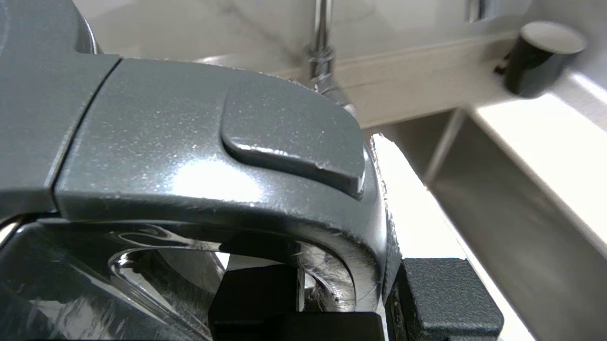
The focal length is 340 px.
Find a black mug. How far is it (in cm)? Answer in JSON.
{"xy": [537, 53], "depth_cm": 51.0}
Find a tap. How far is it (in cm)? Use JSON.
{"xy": [322, 32], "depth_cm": 41.9}
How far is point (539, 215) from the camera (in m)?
0.48
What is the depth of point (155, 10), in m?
0.39
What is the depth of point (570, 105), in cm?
56.0
